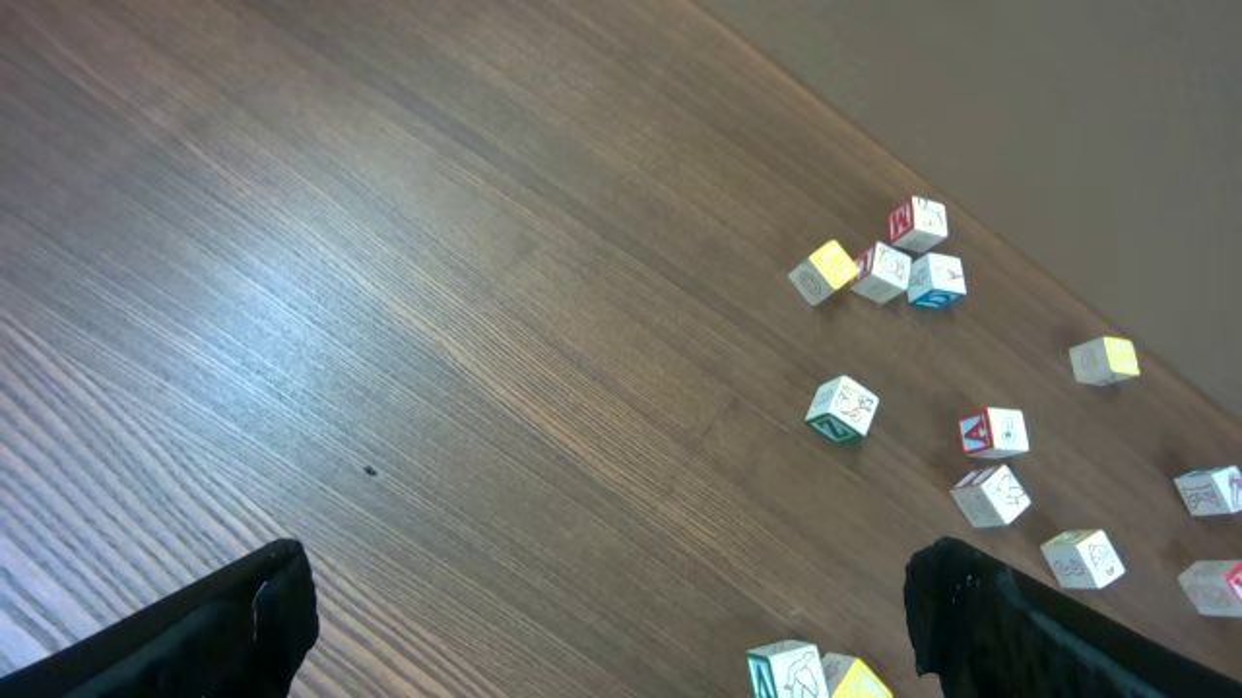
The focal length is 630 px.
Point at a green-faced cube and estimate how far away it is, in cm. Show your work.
Location: (847, 404)
Endpoints: (815, 396), (870, 424)
Span in the image = sqrt((870 - 815)^2 + (424 - 396)^2) = 62 px
Real span ≈ 3.9 cm
Distance from the camera = focal length * real span / span in the image = 630 * 3.9 / 62 = 39.6 cm
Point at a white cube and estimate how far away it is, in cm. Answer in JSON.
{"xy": [1079, 553], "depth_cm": 41.7}
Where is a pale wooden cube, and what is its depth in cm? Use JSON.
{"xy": [1101, 357], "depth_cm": 49.5}
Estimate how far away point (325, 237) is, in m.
0.378
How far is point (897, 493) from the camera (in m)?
0.427
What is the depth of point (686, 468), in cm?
39.1
